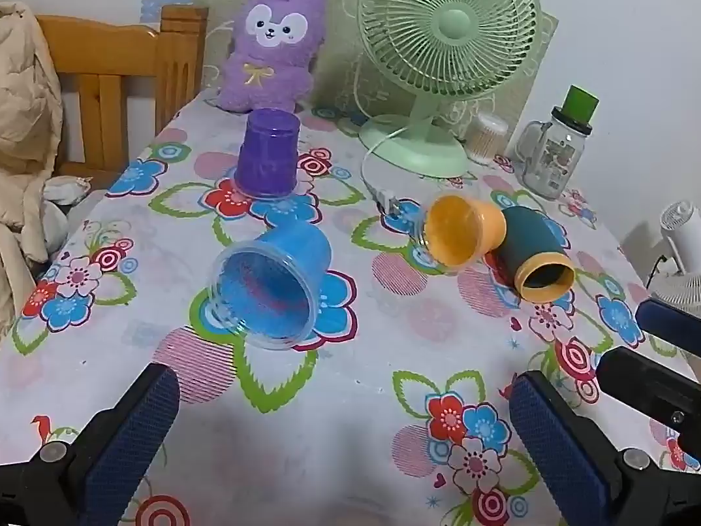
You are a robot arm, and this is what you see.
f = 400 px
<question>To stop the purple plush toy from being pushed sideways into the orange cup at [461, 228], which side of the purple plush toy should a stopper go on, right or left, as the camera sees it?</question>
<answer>right</answer>
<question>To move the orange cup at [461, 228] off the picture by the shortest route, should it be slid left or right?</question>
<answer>right</answer>
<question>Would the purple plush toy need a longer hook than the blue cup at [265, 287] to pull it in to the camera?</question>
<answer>yes</answer>
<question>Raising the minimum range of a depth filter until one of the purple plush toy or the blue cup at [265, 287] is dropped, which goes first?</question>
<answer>the blue cup</answer>
